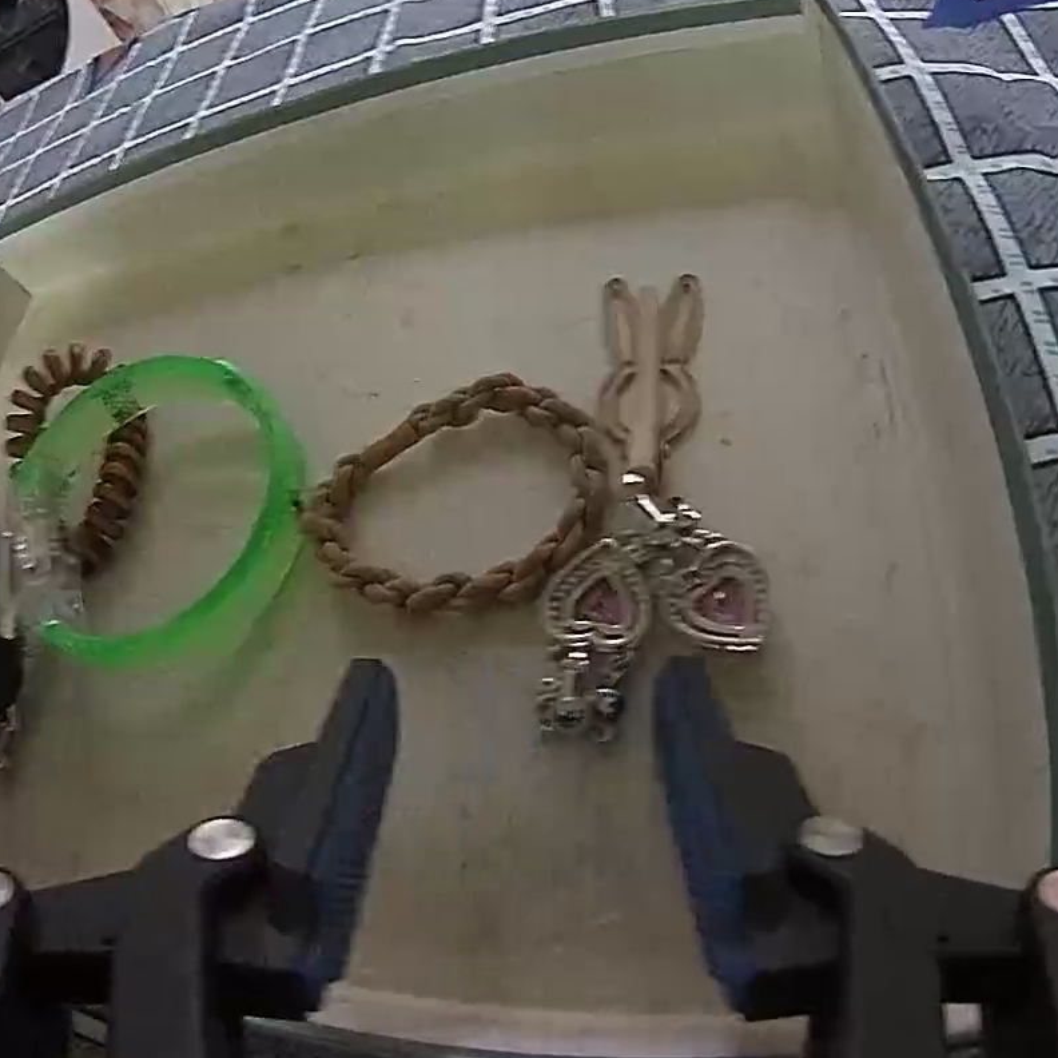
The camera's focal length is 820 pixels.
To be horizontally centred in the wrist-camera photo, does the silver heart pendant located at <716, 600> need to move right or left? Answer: left
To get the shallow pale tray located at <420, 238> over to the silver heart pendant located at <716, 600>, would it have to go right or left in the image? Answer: right
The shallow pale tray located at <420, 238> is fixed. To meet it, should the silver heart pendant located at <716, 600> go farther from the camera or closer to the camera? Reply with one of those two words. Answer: farther
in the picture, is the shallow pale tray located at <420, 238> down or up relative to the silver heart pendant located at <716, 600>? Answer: up
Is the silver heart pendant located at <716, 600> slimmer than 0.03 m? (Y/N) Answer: Y.
